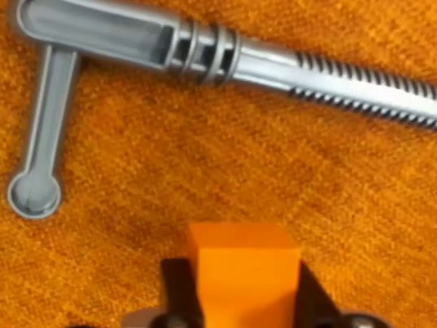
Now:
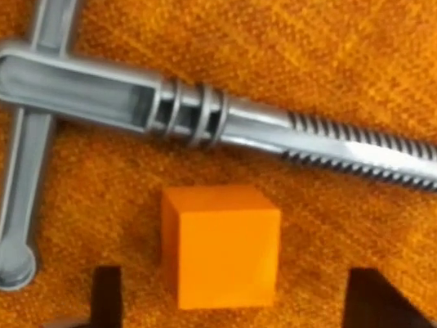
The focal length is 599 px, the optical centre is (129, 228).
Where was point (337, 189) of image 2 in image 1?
[338, 125]
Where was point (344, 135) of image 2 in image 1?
[346, 74]
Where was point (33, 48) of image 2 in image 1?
out of view
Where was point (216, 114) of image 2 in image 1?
[230, 52]
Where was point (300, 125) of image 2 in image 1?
[306, 64]
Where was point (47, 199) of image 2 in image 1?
[70, 135]
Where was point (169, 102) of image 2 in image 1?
[186, 41]
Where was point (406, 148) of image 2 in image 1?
[403, 87]
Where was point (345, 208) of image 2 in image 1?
[345, 143]
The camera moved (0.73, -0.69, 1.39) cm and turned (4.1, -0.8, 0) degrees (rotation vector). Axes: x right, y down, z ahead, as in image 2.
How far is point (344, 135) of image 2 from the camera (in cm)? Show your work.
Match in image 1: (346, 74)
Lens distortion: small
Without the rotation = (346, 74) rotated by (-4.1, 0.8, 0) degrees = (352, 118)
Shift in y = 118 - 135 = -17 px
Pixels from centre = 118 - 228 = -110 px
Depth = (focal length * move down - pixels from centre * move ahead) / shift = (599 * (-0.69) - (-110) * 1.39) / (-17) = (-413.31 - (-152.9)) / (-17) = -260.41 / (-17) = 15.3 cm
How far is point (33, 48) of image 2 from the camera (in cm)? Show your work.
Match in image 1: out of view, so can't triangulate
Estimated depth: about 13.5 cm
